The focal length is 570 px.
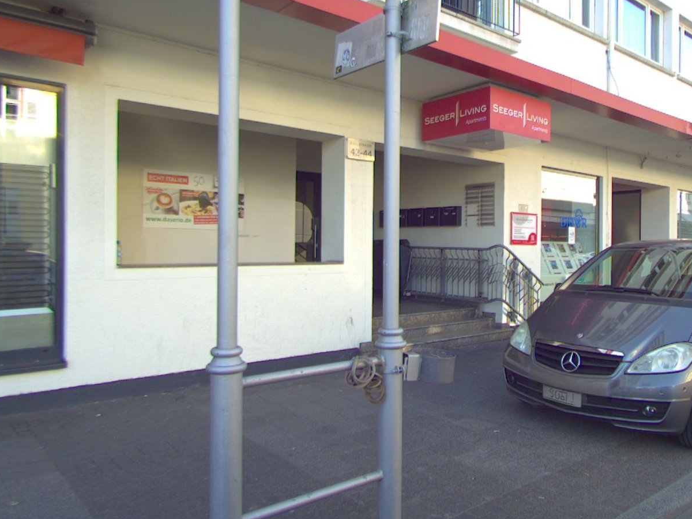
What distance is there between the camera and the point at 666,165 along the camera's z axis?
11893 millimetres

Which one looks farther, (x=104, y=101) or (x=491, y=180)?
(x=491, y=180)

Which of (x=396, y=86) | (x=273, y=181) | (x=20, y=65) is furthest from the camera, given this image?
(x=273, y=181)

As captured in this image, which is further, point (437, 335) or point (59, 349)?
point (437, 335)

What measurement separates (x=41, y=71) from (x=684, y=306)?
5.67 m

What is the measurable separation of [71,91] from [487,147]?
551 centimetres

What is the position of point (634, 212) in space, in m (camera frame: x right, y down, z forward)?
(8.55, -1.34, 16.01)

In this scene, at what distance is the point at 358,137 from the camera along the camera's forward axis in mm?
7089

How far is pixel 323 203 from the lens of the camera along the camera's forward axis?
734 centimetres

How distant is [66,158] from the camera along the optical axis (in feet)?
17.5

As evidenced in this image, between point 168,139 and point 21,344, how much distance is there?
11.2ft

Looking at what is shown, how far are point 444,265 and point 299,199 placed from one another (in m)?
2.64

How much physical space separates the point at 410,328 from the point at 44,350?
4.37 meters

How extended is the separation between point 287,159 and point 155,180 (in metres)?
1.96

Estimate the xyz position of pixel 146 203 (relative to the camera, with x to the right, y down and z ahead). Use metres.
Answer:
(-2.52, -0.70, 7.72)

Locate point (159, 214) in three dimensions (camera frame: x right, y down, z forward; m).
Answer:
(-2.39, -0.57, 7.81)

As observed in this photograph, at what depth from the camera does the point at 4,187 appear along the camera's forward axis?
529 cm

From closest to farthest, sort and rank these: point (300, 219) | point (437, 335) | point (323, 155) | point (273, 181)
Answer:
1. point (323, 155)
2. point (437, 335)
3. point (300, 219)
4. point (273, 181)

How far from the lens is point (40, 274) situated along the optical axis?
17.9 ft

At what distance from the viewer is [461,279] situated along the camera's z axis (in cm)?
958

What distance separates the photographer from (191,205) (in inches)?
317

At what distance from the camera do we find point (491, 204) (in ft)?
29.5

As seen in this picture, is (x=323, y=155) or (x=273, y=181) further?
(x=273, y=181)
